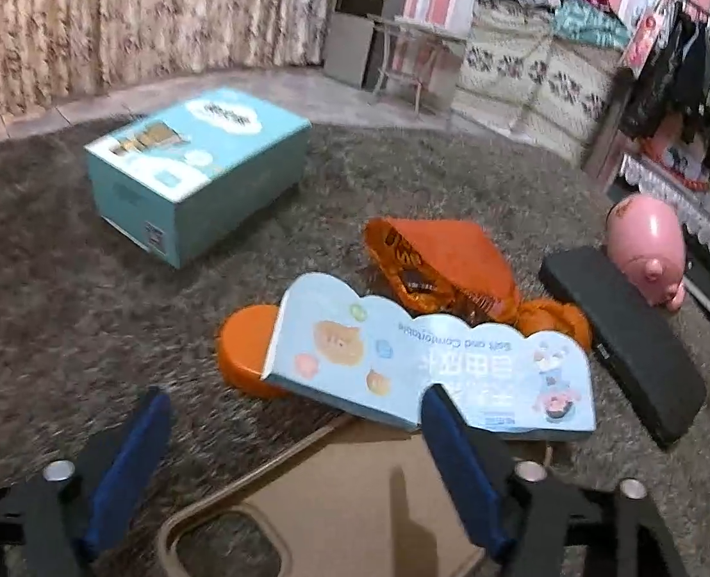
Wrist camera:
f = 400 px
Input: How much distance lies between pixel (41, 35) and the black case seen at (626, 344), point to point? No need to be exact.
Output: 2233 mm.
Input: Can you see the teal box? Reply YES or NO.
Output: YES.
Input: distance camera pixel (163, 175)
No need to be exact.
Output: 152 mm.
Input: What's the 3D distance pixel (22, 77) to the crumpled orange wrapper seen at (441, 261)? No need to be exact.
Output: 2137 mm.
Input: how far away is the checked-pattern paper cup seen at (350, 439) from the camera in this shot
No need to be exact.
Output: No checked-pattern paper cup visible.
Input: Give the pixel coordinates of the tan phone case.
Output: (331, 561)
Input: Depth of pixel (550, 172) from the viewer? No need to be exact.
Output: 377 mm.
